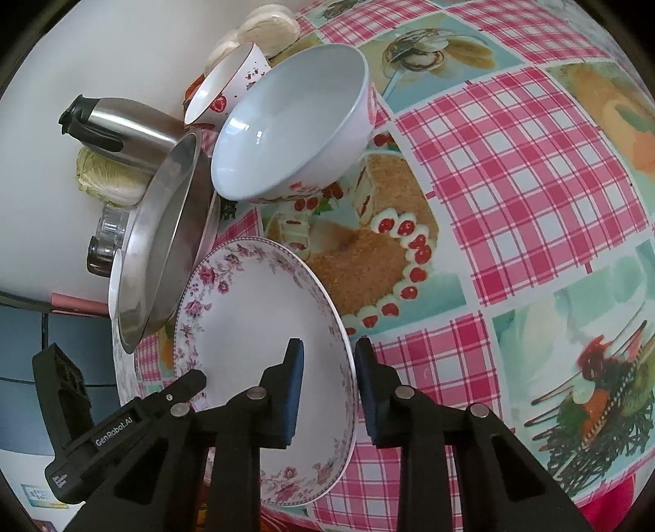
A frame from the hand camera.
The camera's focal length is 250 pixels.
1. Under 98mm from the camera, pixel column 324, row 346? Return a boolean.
False
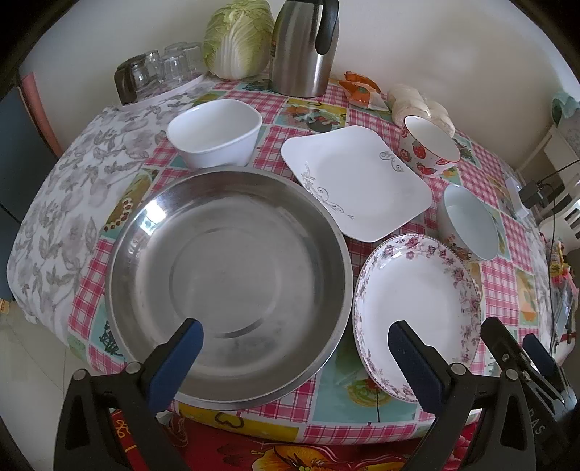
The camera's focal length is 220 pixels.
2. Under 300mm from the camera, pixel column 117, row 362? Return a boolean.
True
